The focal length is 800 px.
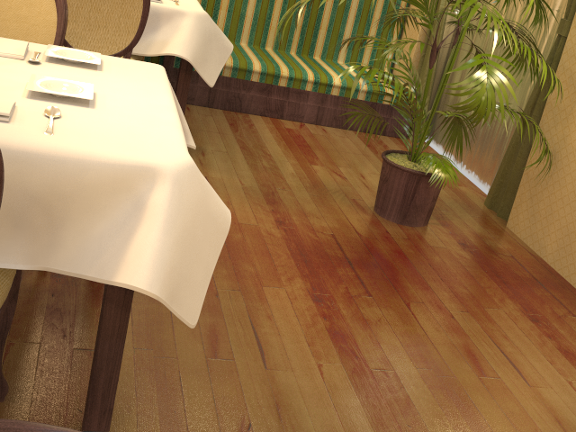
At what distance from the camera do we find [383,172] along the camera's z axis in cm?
398

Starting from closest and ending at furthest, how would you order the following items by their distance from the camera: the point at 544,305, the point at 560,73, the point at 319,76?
the point at 544,305 < the point at 560,73 < the point at 319,76

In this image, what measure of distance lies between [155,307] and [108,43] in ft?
5.04

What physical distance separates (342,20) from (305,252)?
9.82 feet

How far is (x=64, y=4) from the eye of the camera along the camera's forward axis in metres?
2.88

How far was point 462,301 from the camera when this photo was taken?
129 inches

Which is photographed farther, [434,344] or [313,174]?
[313,174]

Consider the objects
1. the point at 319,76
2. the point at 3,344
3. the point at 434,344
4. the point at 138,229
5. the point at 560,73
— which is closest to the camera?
the point at 138,229

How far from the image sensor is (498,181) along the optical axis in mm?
4474

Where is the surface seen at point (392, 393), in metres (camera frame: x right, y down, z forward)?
(0.33, 0.55, 2.51)

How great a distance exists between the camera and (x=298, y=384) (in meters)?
2.45

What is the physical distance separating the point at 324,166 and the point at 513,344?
1904mm

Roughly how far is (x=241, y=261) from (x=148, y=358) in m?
0.84

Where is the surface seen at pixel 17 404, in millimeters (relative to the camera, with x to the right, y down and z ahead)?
(-690, 480, 2085)

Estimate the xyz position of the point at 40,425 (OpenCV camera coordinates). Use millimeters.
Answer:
(-171, 145, 567)

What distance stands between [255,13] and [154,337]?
12.2 feet

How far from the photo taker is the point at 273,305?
9.47 feet

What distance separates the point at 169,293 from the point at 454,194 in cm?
325

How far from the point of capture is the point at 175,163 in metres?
1.76

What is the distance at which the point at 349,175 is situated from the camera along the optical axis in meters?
4.57

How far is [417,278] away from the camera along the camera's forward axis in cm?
339

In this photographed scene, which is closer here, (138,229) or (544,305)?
(138,229)

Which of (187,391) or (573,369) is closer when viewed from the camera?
(187,391)
